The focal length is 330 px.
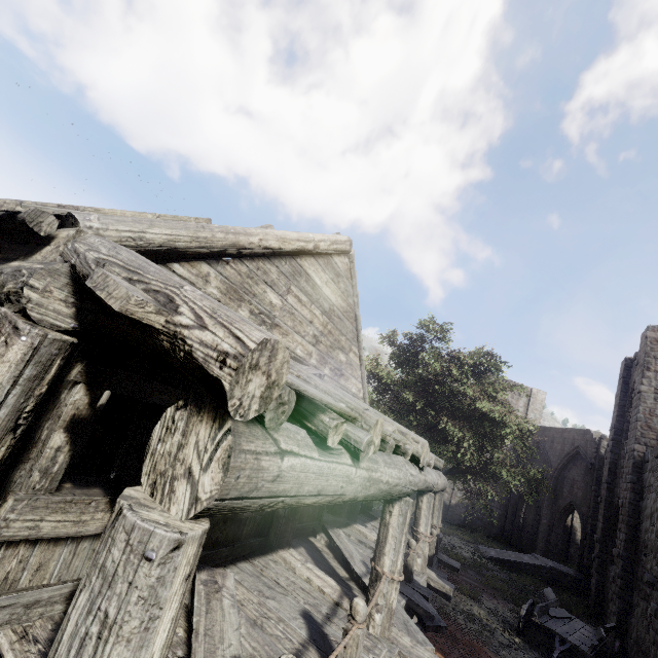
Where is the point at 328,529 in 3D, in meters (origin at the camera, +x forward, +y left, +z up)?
(7.44, 0.01, -4.54)

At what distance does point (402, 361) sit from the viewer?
19062 millimetres

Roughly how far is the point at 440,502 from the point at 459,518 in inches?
839

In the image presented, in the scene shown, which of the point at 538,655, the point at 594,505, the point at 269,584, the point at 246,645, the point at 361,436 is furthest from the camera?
the point at 594,505

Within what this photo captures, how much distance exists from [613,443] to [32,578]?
23983mm

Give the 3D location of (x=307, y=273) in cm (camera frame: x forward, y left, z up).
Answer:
(621, 40, 104)

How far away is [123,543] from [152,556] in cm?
13

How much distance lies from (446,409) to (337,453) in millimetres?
15038

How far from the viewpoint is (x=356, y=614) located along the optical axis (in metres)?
3.55

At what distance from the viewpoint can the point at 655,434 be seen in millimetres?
13961

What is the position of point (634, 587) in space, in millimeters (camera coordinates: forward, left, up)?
(12188, -11331, -9579)

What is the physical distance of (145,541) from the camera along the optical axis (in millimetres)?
1325

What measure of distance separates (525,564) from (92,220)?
25946 mm

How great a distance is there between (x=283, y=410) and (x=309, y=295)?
181 inches

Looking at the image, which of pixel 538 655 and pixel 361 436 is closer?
pixel 361 436

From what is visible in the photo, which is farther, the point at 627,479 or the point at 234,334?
the point at 627,479

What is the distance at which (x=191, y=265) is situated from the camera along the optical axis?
13.6 ft

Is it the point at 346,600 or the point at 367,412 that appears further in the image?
the point at 346,600

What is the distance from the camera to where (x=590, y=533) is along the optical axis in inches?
802

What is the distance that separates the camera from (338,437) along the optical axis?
9.59 ft

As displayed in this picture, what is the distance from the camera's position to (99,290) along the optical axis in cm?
174

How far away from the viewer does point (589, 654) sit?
959 cm

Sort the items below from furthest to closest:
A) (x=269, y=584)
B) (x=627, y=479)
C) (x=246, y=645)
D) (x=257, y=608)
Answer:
(x=627, y=479) > (x=269, y=584) > (x=257, y=608) > (x=246, y=645)
